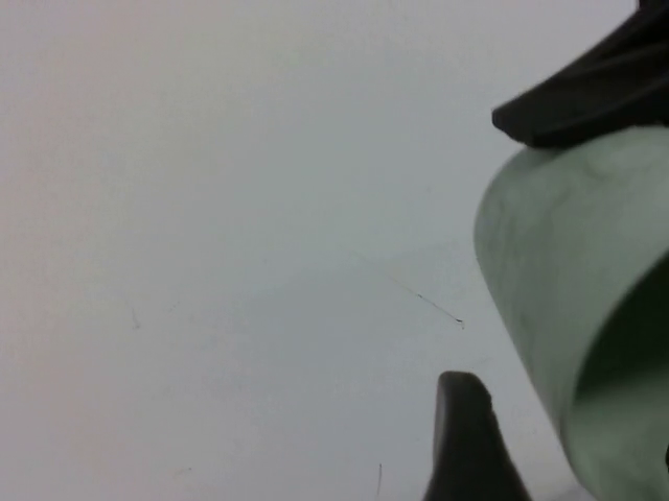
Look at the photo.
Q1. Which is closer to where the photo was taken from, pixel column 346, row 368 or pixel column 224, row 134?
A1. pixel column 224, row 134

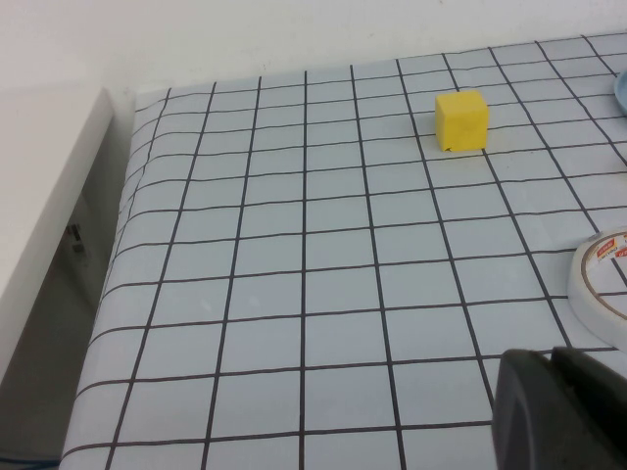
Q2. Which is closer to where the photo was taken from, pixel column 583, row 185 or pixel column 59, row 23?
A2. pixel column 583, row 185

